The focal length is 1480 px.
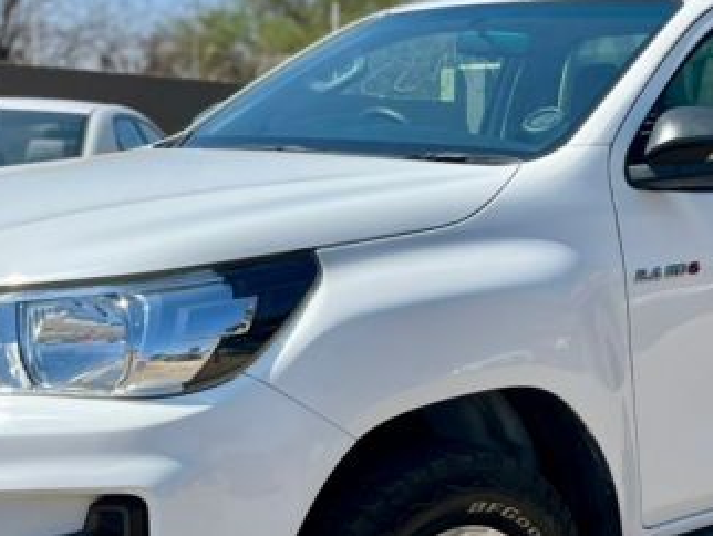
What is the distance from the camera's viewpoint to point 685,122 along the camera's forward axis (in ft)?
11.7

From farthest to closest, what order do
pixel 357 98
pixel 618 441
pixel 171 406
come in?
pixel 357 98, pixel 618 441, pixel 171 406

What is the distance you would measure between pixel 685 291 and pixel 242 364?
4.17 ft

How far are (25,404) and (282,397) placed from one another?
1.59 feet

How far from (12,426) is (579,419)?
1.31m

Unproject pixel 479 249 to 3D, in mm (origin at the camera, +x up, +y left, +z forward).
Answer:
(43, -276, 3314)

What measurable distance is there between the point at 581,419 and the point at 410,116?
3.51 feet

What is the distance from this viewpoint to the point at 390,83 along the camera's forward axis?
4390 mm

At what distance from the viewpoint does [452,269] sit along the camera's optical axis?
324 cm

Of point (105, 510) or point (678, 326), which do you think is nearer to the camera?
point (105, 510)

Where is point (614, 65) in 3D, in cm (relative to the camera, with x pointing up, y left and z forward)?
(54, -68, 390)

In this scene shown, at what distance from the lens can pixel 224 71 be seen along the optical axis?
51479 mm

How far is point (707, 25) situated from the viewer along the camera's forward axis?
3993 mm

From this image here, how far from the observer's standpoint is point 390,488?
308 cm

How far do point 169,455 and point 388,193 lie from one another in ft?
2.73

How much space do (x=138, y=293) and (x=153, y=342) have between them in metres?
0.10

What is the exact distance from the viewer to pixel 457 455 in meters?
3.20

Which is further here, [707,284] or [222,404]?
[707,284]

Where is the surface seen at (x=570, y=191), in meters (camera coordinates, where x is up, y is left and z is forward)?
(0.18, -0.51, 3.50)

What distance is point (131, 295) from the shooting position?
9.65ft

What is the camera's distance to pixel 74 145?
31.4 ft

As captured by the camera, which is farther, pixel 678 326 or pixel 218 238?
pixel 678 326

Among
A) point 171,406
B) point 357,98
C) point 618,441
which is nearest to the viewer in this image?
point 171,406
